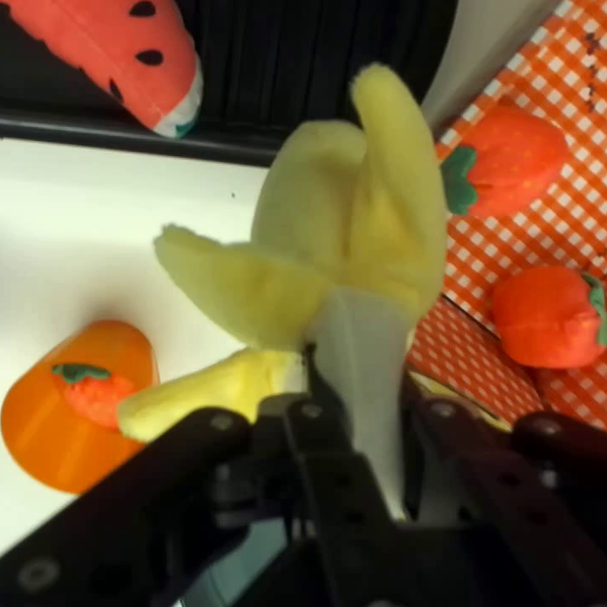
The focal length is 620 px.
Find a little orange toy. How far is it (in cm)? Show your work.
Position in the image: (550, 317)
Edge pixels: (545, 267), (555, 367)
Span in pixels = sqrt((555 - 545)^2 + (367 - 267)^2) = 100 px
Real span: about 4.9 cm
Depth = focal length * real span / span in pixels = 620 * 4.9 / 100 = 30.4 cm
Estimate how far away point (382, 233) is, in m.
0.153
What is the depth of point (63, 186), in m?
0.333
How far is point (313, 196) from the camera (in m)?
0.169
